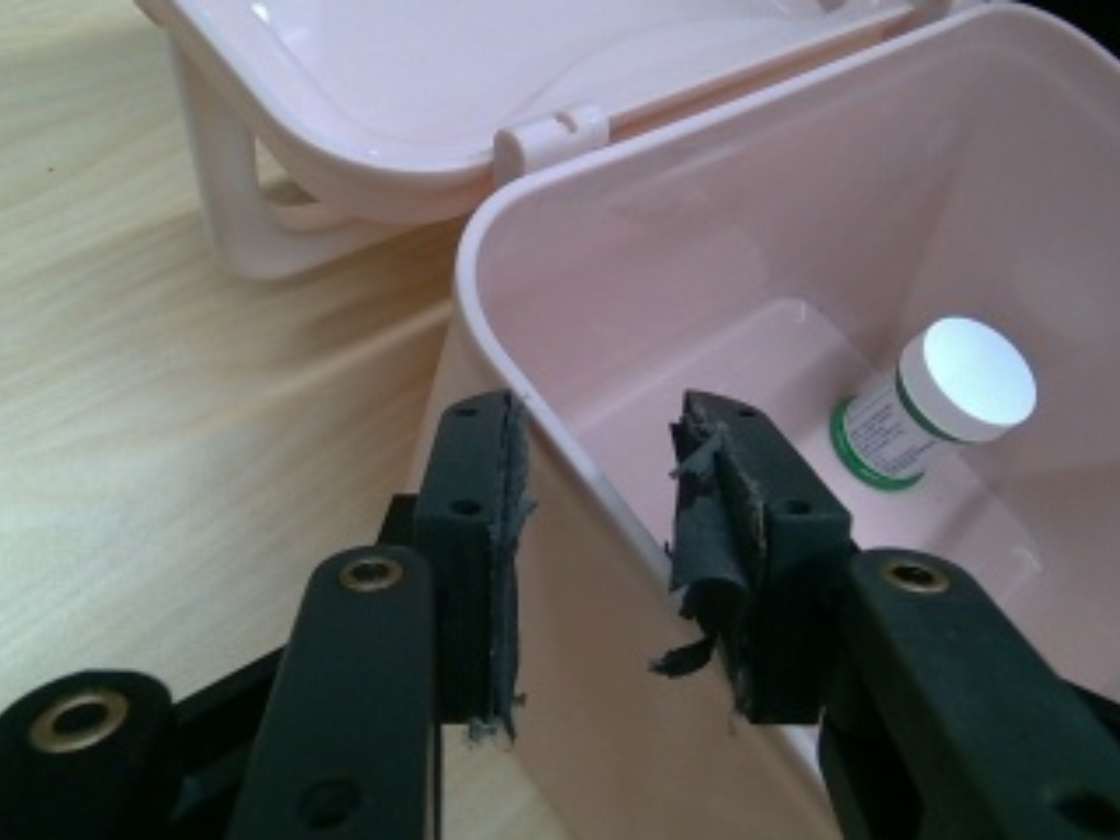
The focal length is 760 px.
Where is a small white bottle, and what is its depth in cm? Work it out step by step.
Location: (953, 393)
Edge pixels: (855, 470), (1011, 346)
Apparent span = √((1011 - 855)² + (470 - 346)²) = 199 px
Real span ≈ 6.4 cm
Distance = focal length · real span / apparent span = 760 · 6.4 / 199 = 24.4 cm
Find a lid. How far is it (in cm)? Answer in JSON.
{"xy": [379, 85], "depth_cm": 18.1}
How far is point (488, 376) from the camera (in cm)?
9.3
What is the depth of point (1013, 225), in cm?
24.1
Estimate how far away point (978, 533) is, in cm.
28.1
